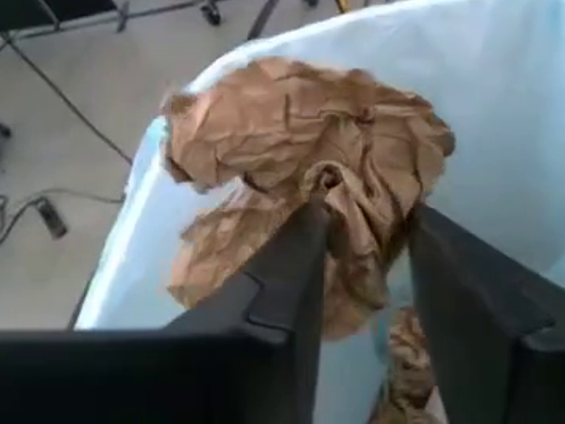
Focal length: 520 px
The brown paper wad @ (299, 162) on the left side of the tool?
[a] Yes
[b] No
[a] Yes
